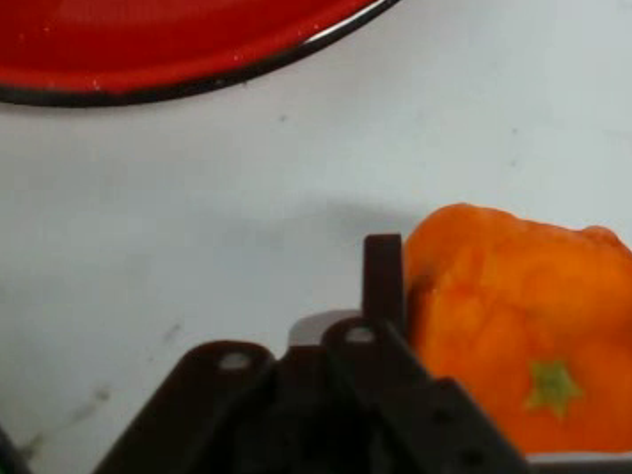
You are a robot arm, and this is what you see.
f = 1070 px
depth reading for the orange mandarin at x=542, y=331 (metres) = 0.18
the spot at pixel x=474, y=167 z distance from camera (metres) = 0.28
distance from camera to the spot at pixel x=64, y=370 (metres) = 0.28
the orange mandarin at x=542, y=331 / the spot at pixel x=522, y=393 distance (metres) = 0.01
camera-to-spot at pixel x=522, y=393 distance (metres) = 0.17
